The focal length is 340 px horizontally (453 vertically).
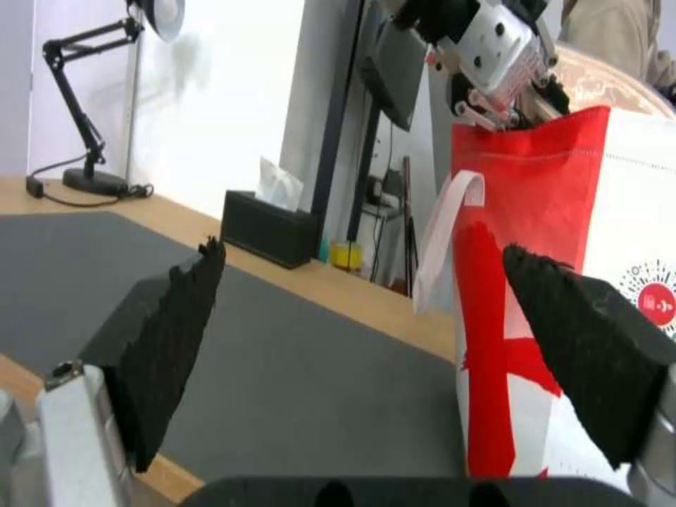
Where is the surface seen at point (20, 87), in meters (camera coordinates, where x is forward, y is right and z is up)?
(1.172, -1.115, 0.432)

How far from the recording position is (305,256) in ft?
3.107

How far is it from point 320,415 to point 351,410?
1.71 inches

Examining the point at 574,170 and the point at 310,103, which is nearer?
the point at 574,170

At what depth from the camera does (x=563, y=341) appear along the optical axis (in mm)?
102

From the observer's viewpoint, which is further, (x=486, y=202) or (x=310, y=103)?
(x=310, y=103)

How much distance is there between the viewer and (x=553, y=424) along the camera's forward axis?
247 millimetres

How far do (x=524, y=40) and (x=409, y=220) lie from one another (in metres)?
2.726

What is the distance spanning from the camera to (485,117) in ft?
1.002

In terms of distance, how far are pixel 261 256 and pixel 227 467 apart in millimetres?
603

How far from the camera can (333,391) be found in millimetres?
446

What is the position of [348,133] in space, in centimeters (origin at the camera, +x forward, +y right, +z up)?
(130.0, 3.2, 34.2)

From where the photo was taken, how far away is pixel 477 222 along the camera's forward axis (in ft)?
1.002

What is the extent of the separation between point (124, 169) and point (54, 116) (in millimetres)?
334

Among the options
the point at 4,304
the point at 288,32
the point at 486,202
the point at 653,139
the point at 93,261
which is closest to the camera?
the point at 653,139

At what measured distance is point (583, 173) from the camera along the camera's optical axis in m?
0.233

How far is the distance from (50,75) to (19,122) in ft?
0.588

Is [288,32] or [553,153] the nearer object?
[553,153]

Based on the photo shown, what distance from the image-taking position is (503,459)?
27.6cm

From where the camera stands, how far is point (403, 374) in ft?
1.741

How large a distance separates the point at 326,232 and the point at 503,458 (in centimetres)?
107.8

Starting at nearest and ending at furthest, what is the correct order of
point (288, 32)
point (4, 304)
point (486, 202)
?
1. point (486, 202)
2. point (4, 304)
3. point (288, 32)

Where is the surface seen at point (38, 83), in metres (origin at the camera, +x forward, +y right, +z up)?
(1.180, -1.060, 0.447)
